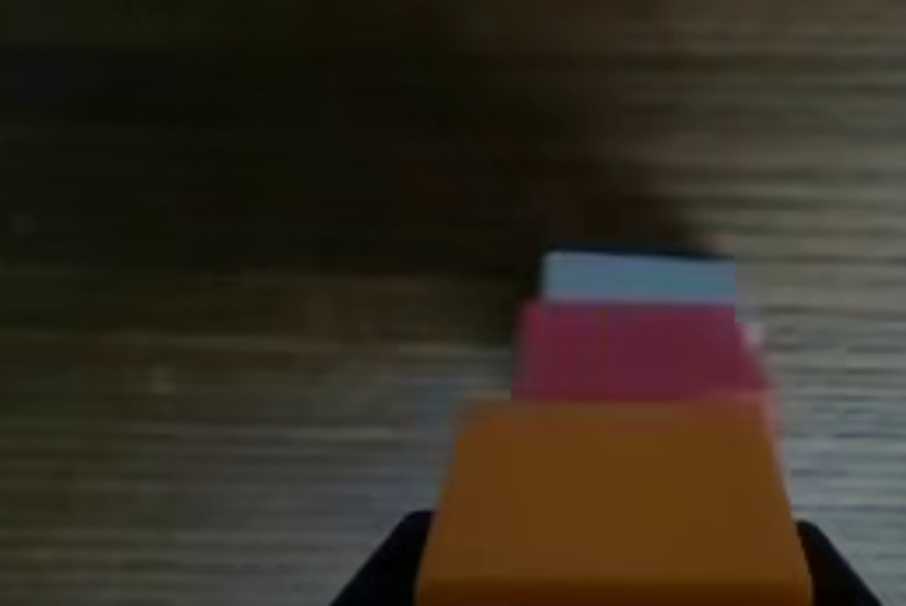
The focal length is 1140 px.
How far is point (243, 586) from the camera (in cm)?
16.9
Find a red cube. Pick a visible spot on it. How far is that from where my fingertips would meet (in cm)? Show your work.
Where the fingertips would meet: at (600, 591), depth ≈ 9.6 cm
Red cube: at (641, 348), depth ≈ 11.9 cm
Forward = object depth − fingertip depth = 11.9 − 9.6 = 2.3 cm
Right of the fingertips ≈ 0.4 cm
Down from the fingertips ≈ -1.7 cm
Distance = √(forward² + right² + down²) = √(2.3² + 0.4² + (-1.7)²) = 2.9 cm
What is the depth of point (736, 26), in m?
0.156
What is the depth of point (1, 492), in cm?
16.4
